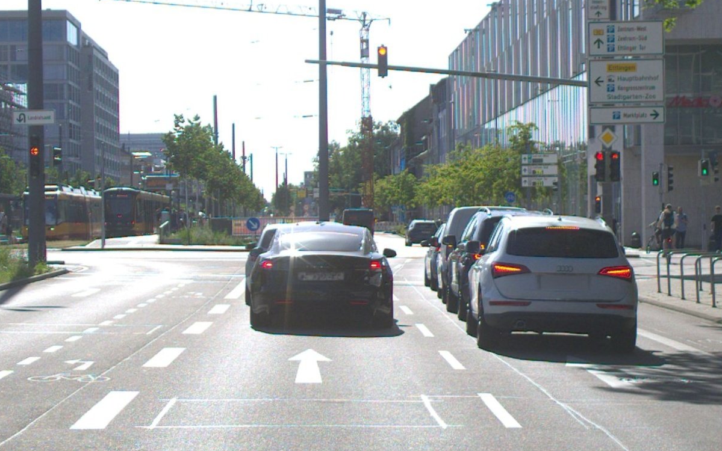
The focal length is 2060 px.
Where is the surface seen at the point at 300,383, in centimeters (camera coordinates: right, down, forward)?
(-56, 145, 1904)

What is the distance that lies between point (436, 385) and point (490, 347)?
6376 millimetres

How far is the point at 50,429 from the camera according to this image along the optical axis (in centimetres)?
1510

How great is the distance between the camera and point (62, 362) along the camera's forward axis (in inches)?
842

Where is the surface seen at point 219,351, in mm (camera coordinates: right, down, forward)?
(-1622, 1433, 23563)

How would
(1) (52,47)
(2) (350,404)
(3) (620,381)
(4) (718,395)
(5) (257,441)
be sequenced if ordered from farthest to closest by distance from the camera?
(1) (52,47) → (3) (620,381) → (4) (718,395) → (2) (350,404) → (5) (257,441)

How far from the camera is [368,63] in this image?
2197 inches

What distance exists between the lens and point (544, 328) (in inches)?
954

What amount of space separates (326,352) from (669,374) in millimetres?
4340

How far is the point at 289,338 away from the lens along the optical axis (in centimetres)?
2606

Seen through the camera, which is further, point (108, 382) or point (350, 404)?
point (108, 382)

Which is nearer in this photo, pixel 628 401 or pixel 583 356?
pixel 628 401

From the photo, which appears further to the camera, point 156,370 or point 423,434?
point 156,370

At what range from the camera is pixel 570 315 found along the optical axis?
948 inches

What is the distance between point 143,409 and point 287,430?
6.20 feet

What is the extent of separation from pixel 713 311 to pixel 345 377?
53.2ft

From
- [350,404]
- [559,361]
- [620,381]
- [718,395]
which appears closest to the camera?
[350,404]

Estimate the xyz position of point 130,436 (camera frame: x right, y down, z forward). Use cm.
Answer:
(-164, 149, 1466)

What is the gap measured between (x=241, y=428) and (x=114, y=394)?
8.96ft

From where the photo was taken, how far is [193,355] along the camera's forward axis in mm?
22669

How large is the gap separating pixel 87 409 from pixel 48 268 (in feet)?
103

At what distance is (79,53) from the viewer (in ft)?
182

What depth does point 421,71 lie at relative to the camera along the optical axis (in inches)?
2204
